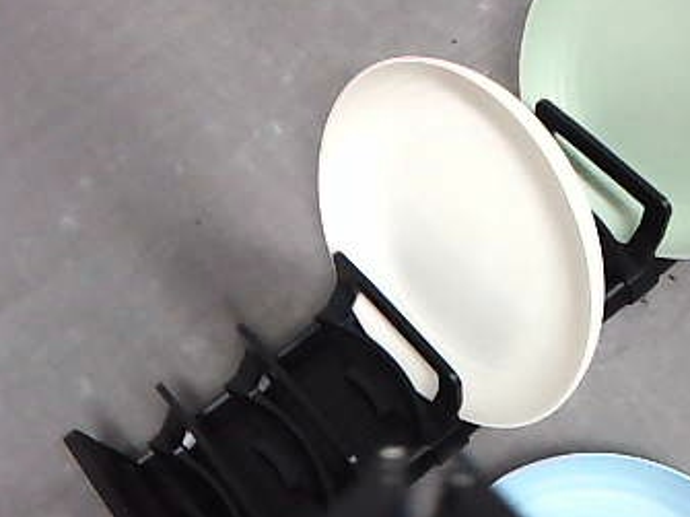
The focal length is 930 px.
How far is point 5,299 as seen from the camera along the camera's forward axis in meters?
0.64

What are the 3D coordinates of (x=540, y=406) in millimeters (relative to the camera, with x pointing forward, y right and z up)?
(466, 99, -75)

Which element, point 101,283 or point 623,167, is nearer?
point 623,167

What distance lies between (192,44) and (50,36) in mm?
114

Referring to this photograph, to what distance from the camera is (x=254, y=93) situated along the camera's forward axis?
691 millimetres

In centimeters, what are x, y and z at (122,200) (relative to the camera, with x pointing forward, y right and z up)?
(66.2, -15.2, 3.9)

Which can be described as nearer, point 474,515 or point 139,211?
point 474,515

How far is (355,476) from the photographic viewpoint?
0.52m

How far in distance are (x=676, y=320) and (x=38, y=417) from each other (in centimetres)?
39.5

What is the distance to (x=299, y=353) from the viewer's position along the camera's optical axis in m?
0.57

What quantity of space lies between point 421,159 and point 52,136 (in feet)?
1.04

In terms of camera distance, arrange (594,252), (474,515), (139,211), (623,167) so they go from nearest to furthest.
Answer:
(474,515) → (594,252) → (623,167) → (139,211)

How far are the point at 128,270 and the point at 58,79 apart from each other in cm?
18.3

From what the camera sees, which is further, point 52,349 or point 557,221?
point 52,349

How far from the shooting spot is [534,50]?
1.883ft

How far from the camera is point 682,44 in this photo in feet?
1.73

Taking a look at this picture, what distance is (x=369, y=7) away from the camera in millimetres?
715

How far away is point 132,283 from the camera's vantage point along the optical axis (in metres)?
0.63

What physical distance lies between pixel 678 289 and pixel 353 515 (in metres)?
0.50

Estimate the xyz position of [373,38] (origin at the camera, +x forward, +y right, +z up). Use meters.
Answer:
(0.699, 0.022, 0.163)

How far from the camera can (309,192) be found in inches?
25.29

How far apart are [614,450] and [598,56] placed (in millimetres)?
236

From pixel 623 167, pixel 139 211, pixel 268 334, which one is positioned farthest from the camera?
pixel 139 211
